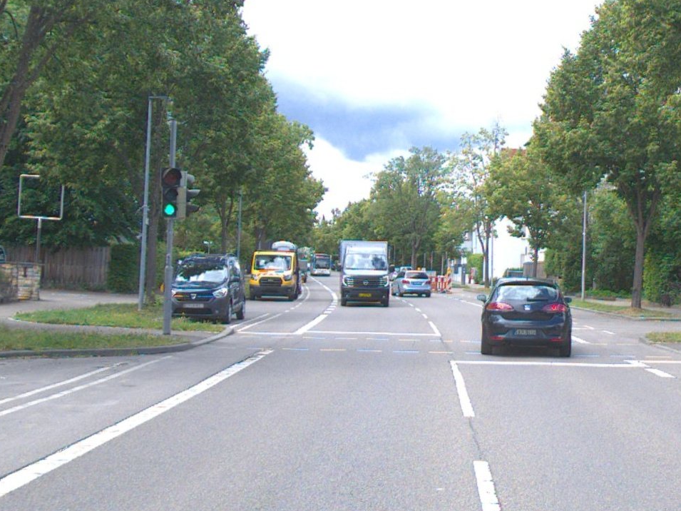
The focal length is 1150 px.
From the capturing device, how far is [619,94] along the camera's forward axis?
40.0m

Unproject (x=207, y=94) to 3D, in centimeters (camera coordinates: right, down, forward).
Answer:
(-396, -461, 3553)

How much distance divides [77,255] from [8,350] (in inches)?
1341

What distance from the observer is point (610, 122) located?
133 ft

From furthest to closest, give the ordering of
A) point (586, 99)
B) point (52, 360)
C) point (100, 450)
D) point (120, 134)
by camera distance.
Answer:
1. point (586, 99)
2. point (120, 134)
3. point (52, 360)
4. point (100, 450)

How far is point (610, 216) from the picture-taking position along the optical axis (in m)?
52.4

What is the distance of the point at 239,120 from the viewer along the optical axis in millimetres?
36087

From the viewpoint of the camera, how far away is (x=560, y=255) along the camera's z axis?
245ft

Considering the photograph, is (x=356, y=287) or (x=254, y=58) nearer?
(x=254, y=58)

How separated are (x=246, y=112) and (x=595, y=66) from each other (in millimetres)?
13656

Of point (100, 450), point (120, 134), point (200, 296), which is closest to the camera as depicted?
point (100, 450)

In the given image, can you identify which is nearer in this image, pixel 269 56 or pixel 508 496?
pixel 508 496

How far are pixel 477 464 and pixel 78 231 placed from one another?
1729 inches

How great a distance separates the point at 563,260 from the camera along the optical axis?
7433cm

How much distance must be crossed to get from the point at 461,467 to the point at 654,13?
18.4 meters

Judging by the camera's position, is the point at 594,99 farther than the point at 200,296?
Yes

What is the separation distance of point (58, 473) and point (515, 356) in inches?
533

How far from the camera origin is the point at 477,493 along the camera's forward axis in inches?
320

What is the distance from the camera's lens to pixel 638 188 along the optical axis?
42.8 meters

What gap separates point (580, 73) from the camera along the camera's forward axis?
4223cm

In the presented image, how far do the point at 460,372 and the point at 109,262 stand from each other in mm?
36578

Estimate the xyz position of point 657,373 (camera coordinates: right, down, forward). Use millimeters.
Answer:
(5093, 1818, 18095)

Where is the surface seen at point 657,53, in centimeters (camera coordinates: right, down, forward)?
(747, -458, 2665)
